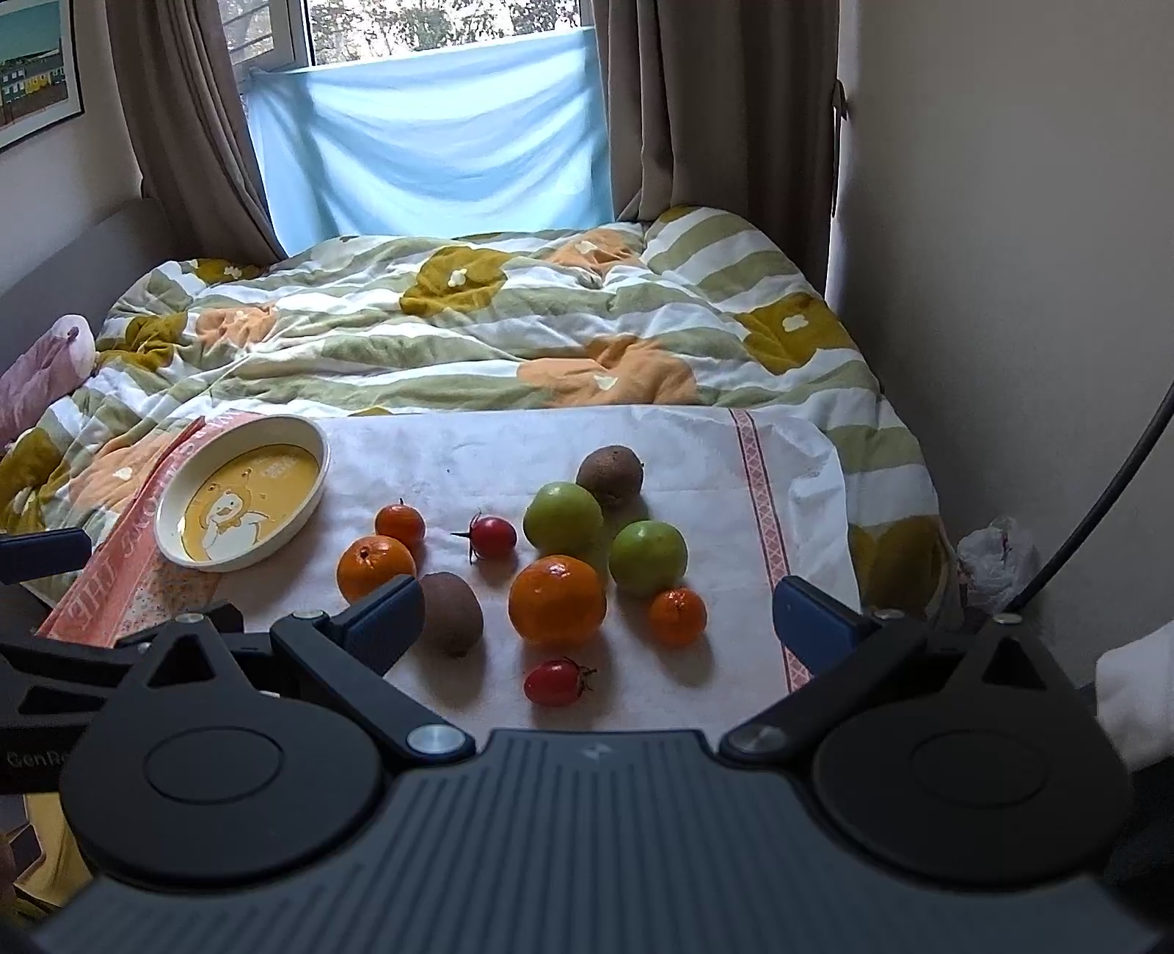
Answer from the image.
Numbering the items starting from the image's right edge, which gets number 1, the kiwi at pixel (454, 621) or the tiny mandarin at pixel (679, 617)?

the tiny mandarin

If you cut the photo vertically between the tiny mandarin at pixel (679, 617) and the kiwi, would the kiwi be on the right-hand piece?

no

